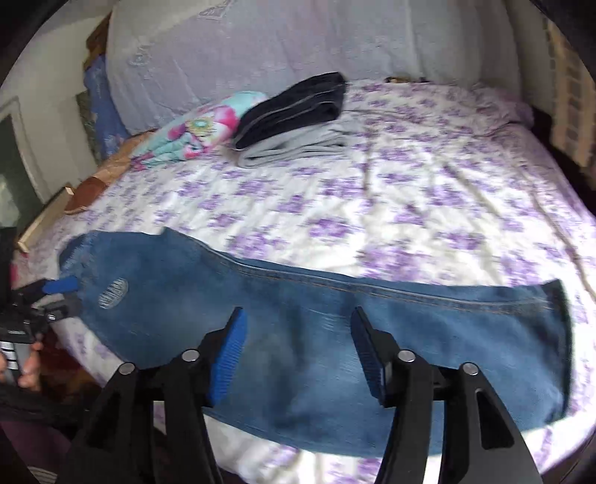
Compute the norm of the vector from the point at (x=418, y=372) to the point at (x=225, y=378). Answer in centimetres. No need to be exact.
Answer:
7cm
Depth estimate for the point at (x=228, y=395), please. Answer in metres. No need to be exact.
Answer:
0.14m
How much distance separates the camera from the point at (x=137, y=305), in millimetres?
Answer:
199mm
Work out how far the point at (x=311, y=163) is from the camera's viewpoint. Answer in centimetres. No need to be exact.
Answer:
40cm
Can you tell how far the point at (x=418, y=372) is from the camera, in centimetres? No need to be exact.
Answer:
6cm
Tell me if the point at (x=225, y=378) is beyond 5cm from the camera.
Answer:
Yep
